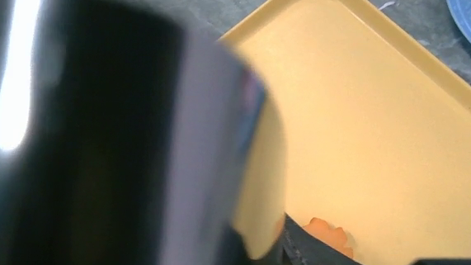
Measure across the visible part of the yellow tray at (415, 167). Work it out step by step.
Real size ≈ 13.4 cm
Opposite edges: (332, 222), (455, 74)
Apparent size = √((455 − 332)² + (222 − 74)²) = 192 px
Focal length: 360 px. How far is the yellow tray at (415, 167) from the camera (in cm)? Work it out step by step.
Depth = focal length × real size / apparent size = 360 × 13.4 / 192 = 25.1 cm
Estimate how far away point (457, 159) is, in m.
0.24
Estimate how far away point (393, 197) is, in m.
0.24
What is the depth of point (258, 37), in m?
0.28
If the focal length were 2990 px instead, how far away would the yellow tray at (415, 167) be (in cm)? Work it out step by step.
Depth = focal length × real size / apparent size = 2990 × 13.4 / 192 = 208.7 cm
